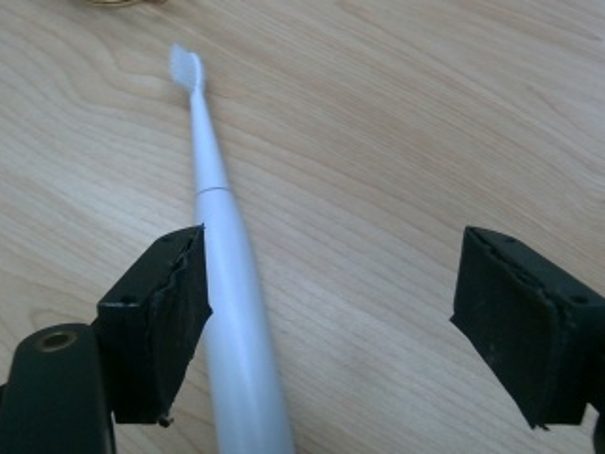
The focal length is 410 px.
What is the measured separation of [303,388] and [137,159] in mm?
127

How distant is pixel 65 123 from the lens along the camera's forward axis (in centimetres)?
19.7

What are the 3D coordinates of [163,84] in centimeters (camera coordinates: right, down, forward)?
(-7.1, -7.3, 21.0)

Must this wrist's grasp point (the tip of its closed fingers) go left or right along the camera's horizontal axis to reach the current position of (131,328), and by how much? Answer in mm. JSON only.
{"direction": "left", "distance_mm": 35}

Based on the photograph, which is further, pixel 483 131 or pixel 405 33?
pixel 405 33

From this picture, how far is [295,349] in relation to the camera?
0.535 feet

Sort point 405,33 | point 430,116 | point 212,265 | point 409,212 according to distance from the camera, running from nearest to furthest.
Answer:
point 212,265, point 409,212, point 430,116, point 405,33

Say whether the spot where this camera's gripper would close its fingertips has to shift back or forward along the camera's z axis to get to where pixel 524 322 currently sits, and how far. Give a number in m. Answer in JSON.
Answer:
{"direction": "back", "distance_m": 0.037}

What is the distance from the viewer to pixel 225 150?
196 millimetres

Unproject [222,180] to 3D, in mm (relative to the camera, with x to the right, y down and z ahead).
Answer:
(-34, -20, 174)

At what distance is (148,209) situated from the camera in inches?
7.20

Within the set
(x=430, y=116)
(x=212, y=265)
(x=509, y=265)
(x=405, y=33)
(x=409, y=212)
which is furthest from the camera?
(x=405, y=33)

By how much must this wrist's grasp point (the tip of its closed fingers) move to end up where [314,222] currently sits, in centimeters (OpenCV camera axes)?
(-0.2, -1.1, 7.2)

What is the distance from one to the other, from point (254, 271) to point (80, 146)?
0.11 metres

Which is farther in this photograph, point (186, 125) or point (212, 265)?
point (186, 125)

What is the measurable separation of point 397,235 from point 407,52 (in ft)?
0.36

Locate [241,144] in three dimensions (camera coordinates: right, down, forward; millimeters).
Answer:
(-30, -40, 198)

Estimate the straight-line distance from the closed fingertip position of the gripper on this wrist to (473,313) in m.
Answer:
0.04

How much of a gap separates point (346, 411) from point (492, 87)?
0.587 ft

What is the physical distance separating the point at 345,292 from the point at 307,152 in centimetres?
7.0

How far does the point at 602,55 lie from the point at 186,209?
0.801 ft

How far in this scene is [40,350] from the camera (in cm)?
6.3

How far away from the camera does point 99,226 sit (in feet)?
0.59

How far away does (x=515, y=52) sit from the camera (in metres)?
0.23

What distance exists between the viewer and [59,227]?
0.18m

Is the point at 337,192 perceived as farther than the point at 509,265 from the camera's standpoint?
Yes

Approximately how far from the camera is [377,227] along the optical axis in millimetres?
185
